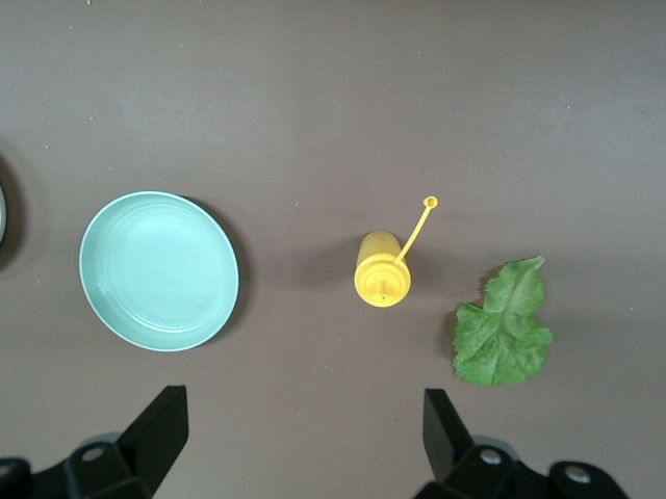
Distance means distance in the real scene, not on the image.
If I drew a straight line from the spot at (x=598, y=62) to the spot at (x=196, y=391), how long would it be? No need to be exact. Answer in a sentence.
The Euclidean distance from the spot at (x=598, y=62) to the spot at (x=196, y=391) measures 615 mm.

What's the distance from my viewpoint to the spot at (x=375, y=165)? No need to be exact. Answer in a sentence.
Along the camera's viewing axis, the spot at (x=375, y=165) is 460 mm out.

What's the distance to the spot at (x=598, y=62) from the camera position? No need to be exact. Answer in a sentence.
The estimated depth of the spot at (x=598, y=62) from the camera is 420 mm.

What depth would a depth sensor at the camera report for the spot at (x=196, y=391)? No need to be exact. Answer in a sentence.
In this image, the depth of the spot at (x=196, y=391) is roughly 536 mm.

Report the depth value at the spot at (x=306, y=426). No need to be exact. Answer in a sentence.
The spot at (x=306, y=426) is at a depth of 533 mm.

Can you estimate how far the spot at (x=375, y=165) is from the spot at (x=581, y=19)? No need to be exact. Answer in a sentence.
The actual distance between the spot at (x=581, y=19) and the spot at (x=375, y=165) is close to 258 mm.

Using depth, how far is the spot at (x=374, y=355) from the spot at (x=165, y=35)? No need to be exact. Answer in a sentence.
The distance from the spot at (x=374, y=355) to the spot at (x=165, y=35) is 448 mm.

